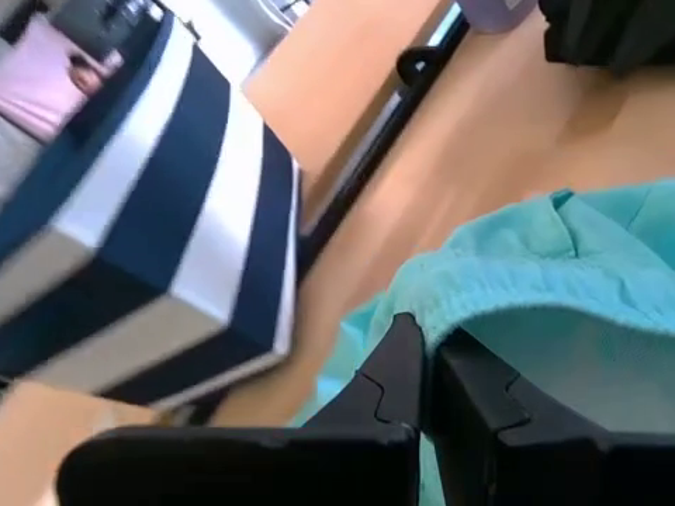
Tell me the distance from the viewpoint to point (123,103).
37.1 centimeters
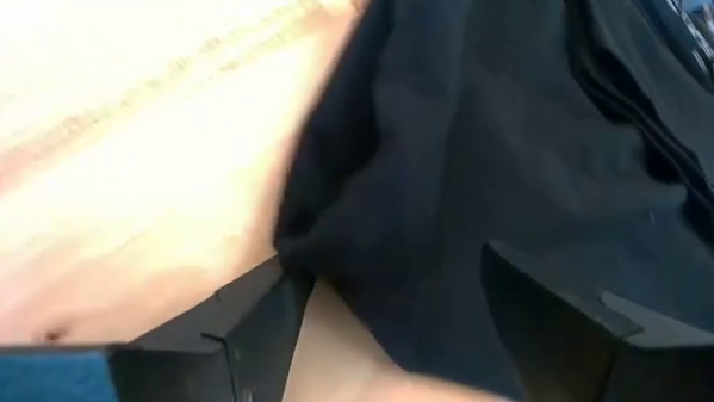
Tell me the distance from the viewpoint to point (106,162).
8.9 centimeters
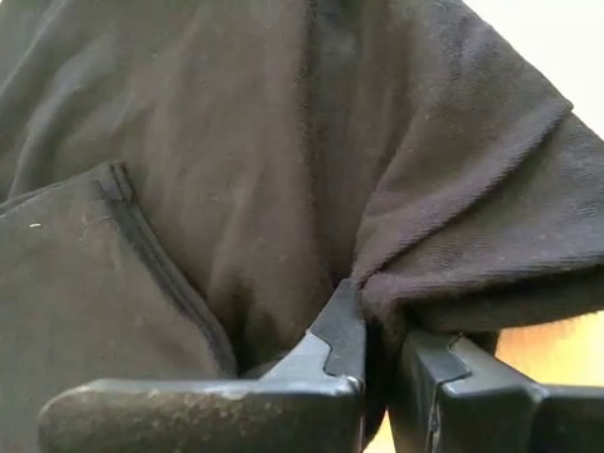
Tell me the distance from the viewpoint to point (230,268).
14.2 centimeters
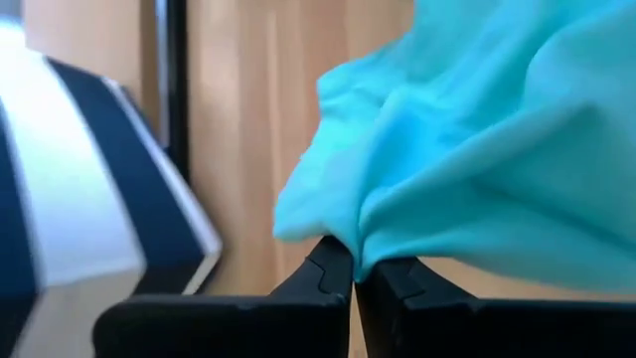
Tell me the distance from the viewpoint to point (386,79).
18.4 centimeters
